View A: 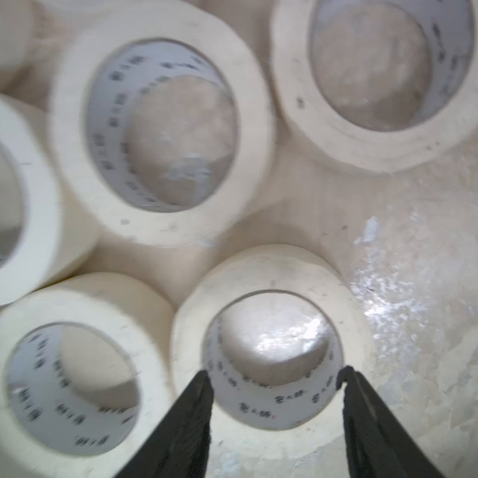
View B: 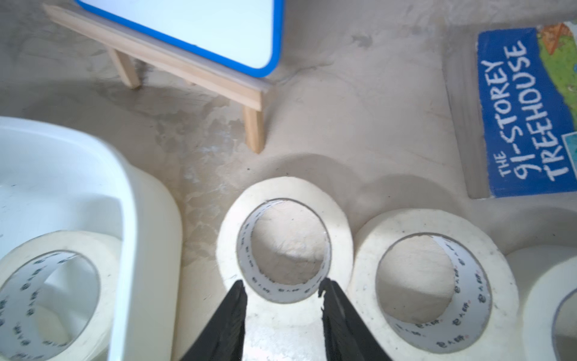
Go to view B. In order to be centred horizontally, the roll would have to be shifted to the left.
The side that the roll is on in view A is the left.
